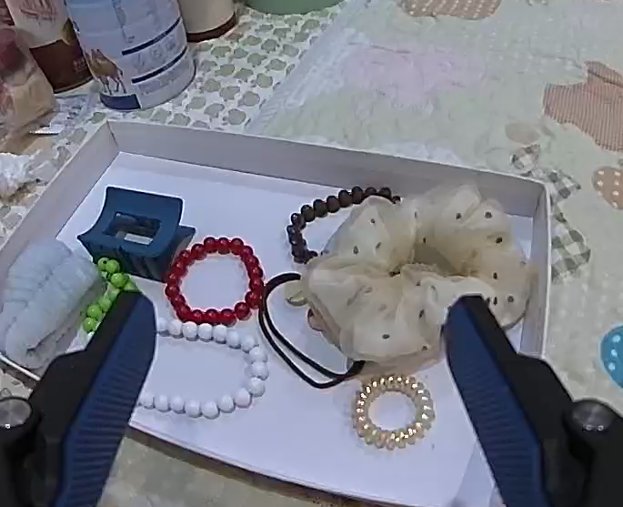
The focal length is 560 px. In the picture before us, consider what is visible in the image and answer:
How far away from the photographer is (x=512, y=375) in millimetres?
96

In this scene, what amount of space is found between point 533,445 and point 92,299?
31.2 centimetres

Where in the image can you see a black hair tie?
(297, 338)

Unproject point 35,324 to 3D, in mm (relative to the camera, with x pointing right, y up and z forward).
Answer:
(-165, -48, 307)

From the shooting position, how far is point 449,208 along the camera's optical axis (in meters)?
0.31

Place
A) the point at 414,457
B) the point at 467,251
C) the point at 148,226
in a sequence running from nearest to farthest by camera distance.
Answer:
the point at 414,457 < the point at 467,251 < the point at 148,226

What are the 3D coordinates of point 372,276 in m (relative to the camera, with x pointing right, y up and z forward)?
(0.032, -0.012, 0.296)

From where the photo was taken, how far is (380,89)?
456 millimetres

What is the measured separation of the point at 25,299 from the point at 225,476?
0.16 m

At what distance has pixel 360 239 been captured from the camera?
0.30 meters

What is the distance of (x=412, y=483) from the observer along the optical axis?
26.1cm

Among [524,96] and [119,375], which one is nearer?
[119,375]

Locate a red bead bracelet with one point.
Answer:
(214, 278)

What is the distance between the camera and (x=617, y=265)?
1.053ft

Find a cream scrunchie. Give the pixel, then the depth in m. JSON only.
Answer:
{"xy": [416, 268], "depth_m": 0.302}

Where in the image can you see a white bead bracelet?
(211,370)

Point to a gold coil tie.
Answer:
(394, 407)

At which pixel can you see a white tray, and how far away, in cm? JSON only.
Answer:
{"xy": [538, 254], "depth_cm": 31.6}

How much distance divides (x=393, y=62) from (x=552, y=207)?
0.688 ft

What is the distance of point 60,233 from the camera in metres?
0.39

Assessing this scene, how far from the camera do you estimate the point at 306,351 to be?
314 millimetres

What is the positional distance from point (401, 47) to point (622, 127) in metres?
0.22

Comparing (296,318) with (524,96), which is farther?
(524,96)
